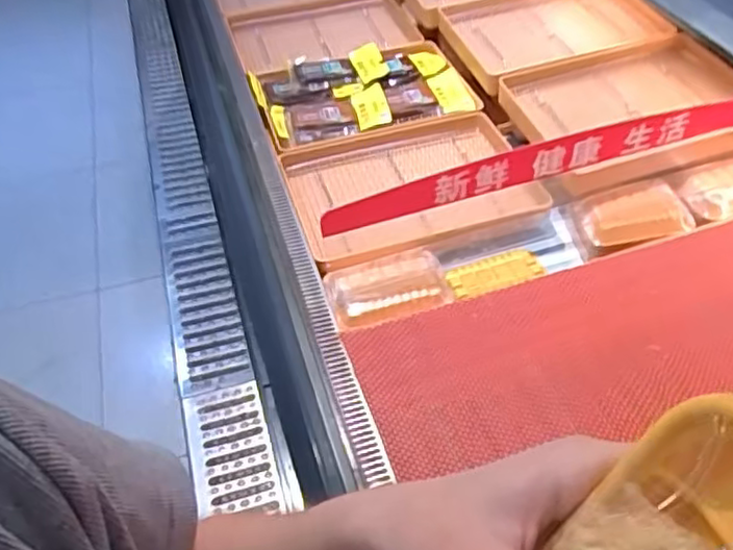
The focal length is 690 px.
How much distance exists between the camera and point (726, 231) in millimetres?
1013

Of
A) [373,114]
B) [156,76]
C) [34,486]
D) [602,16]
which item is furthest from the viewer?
[156,76]

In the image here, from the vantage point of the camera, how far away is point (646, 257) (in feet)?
3.283

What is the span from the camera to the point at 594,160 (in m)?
1.014

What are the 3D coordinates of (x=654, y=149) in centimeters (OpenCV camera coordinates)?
(44.7, -19.5, 103.2)

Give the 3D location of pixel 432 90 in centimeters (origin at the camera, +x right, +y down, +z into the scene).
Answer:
(13.2, -36.4, 134.5)

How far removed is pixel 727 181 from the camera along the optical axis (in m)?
1.060

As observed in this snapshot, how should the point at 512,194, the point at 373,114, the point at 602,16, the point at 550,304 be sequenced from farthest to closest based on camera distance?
the point at 602,16 > the point at 373,114 > the point at 512,194 > the point at 550,304

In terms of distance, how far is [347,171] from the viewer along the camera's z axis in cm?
126.3

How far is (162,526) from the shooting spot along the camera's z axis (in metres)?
0.308

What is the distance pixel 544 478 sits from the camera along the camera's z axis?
0.704 ft

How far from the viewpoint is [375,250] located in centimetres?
103.0

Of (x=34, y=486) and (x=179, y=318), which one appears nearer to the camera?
(x=34, y=486)

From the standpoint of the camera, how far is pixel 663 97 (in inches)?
48.42

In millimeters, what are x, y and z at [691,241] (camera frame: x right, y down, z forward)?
(495, -52, 1008)

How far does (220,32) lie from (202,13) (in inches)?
3.87

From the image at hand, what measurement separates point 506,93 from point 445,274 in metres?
0.415

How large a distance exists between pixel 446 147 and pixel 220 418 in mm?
813

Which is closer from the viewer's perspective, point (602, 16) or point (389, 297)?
point (389, 297)

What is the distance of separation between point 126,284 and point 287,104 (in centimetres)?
89.8

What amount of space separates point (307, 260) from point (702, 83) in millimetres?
804

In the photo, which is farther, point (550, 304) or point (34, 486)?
point (550, 304)

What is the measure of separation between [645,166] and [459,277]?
346 mm
